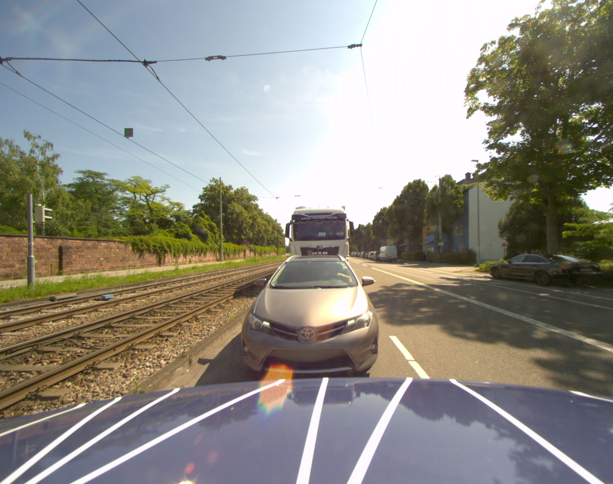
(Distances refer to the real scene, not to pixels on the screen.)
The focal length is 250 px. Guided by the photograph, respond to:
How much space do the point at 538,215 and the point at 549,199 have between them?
5.21 metres

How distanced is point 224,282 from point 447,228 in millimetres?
27814

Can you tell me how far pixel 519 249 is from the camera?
1935 centimetres

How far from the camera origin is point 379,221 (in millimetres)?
60681

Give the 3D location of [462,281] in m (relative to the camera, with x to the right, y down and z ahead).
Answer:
(8.27, 2.11, 12.34)

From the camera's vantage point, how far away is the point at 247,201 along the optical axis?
63.9 metres

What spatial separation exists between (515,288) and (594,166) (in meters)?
8.30

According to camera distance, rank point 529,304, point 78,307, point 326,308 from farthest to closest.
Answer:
point 78,307
point 529,304
point 326,308

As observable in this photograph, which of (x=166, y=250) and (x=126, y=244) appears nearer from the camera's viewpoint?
(x=126, y=244)

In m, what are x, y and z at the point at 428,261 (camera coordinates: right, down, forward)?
(17.79, 2.80, 34.51)

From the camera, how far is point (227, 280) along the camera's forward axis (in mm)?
15109

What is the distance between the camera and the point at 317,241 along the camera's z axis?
33.1 ft

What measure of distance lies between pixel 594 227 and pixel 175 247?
31.3m

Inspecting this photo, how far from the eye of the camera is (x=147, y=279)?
511 inches

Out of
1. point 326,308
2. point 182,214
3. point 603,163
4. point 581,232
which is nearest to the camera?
point 326,308

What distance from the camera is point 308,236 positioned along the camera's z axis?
11438 millimetres

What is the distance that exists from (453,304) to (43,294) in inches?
496

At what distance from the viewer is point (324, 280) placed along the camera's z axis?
15.3ft

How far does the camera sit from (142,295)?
1040 centimetres

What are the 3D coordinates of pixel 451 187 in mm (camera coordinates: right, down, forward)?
(18124, -6724, 29667)

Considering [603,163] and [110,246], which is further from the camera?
[110,246]

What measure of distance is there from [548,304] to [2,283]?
21.5 metres

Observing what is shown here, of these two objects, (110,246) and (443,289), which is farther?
(110,246)
